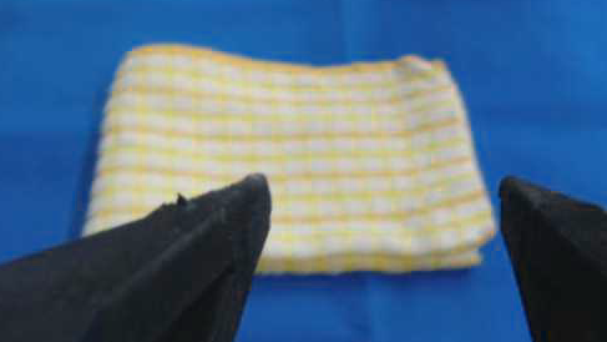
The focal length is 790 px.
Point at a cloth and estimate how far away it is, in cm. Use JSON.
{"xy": [362, 149], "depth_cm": 40.4}
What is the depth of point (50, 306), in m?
0.09
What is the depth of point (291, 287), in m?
0.36
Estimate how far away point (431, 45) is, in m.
0.48
